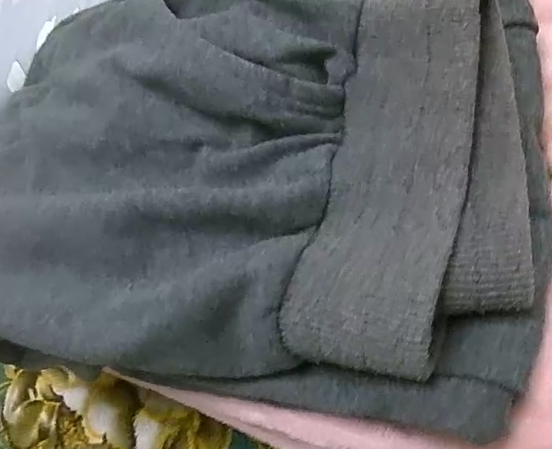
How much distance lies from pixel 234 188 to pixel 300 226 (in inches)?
0.98

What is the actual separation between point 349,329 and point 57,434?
0.21 meters

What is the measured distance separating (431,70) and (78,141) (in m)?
0.13

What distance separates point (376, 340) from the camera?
0.422 feet

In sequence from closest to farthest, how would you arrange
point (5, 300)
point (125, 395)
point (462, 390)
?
point (462, 390)
point (5, 300)
point (125, 395)

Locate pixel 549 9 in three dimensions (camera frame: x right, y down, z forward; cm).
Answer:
(11.0, -9.8, 17.2)

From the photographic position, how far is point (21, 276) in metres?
0.18

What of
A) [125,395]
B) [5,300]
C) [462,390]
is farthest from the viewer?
[125,395]

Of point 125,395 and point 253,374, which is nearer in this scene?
point 253,374

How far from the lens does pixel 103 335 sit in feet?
0.52

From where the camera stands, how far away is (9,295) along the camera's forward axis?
0.18m

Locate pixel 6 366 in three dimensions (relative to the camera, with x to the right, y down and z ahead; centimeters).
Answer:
(-19.1, 8.8, 29.4)

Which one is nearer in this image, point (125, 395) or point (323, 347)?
point (323, 347)

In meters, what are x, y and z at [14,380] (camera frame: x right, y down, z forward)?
(-0.179, 0.094, 0.284)

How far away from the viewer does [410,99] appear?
0.15 meters

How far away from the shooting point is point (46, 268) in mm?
175

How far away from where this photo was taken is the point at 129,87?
177mm

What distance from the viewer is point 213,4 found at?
0.590ft

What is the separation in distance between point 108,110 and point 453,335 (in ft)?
0.48

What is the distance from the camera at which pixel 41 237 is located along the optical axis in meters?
0.17

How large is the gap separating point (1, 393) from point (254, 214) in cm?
25.5
